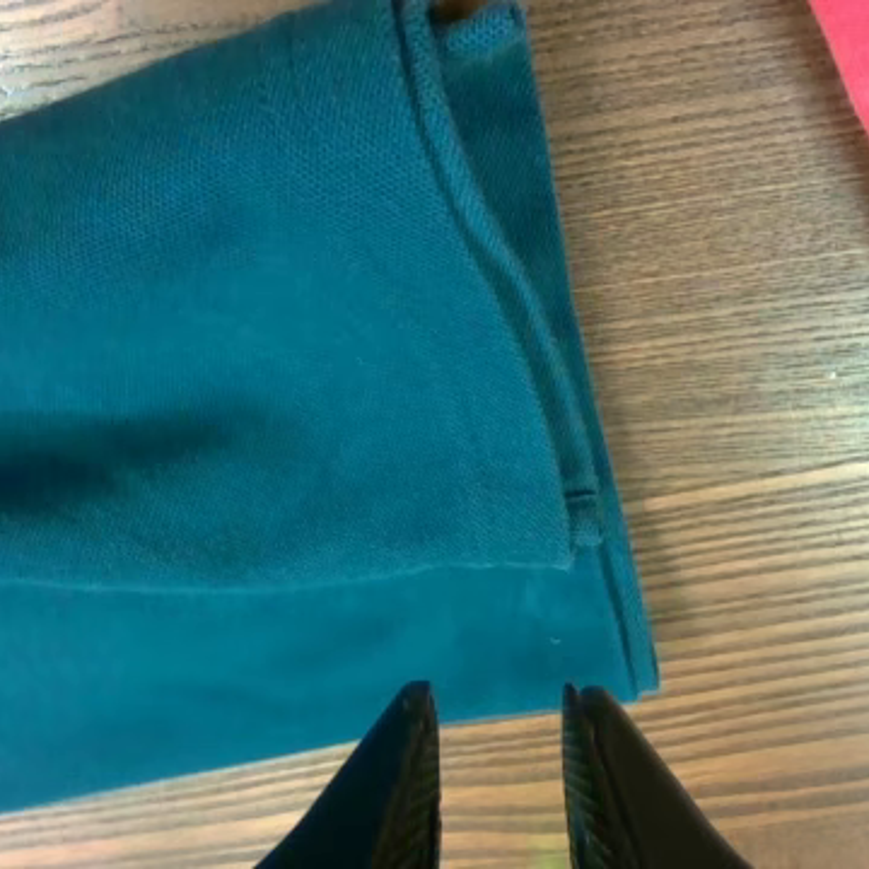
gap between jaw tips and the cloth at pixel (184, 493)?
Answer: Approximately 11.1 centimetres.
